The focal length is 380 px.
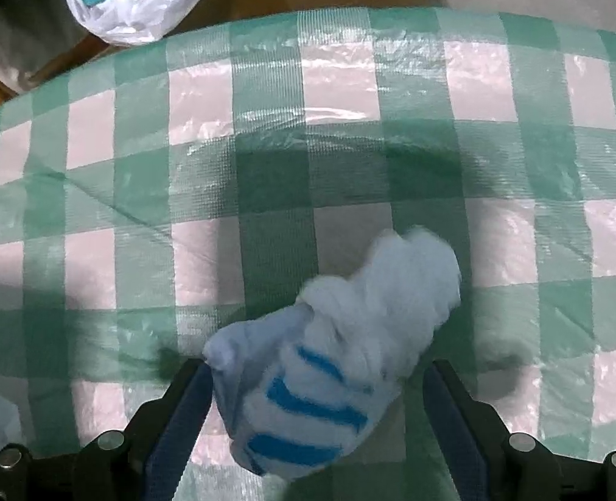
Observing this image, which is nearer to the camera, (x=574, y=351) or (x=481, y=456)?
(x=481, y=456)

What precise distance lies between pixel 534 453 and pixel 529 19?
0.565ft

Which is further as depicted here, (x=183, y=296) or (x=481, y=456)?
(x=183, y=296)

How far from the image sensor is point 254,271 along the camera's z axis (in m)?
0.145

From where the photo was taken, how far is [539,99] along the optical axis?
131 millimetres

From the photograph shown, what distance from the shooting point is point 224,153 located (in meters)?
0.148

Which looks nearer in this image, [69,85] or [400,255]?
[400,255]

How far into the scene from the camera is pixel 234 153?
14.7cm

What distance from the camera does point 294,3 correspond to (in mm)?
312

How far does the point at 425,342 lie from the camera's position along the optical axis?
0.126m

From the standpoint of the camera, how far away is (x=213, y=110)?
0.148 metres

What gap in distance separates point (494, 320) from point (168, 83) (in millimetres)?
171

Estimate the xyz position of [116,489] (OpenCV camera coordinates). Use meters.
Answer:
(-0.040, 0.048, 0.059)

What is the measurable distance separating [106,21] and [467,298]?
1.158 feet

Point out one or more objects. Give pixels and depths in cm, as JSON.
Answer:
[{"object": "green-and-white checked tablecloth", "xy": [607, 243], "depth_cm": 12.8}]

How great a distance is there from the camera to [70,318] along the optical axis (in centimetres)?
14.7

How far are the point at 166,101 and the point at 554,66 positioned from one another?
0.175m

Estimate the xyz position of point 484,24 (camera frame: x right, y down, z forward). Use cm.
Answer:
(7.6, -10.0, 13.0)
